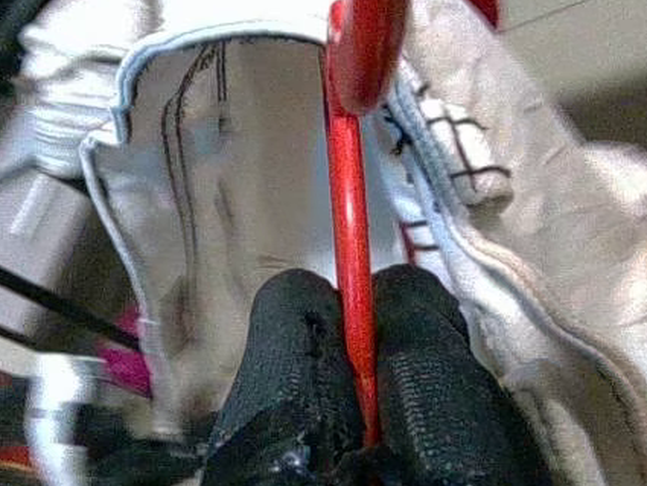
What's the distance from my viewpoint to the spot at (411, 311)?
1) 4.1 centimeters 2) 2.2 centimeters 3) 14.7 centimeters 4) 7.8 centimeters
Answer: 4
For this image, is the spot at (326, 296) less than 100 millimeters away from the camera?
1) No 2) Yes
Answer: 2
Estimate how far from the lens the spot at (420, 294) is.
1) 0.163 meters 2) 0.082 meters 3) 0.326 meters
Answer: 2
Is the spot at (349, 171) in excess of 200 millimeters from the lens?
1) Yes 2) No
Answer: 2
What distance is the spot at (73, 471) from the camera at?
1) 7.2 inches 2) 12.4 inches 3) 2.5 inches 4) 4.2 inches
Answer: 2
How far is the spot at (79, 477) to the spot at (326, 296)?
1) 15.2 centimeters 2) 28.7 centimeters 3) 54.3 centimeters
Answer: 2
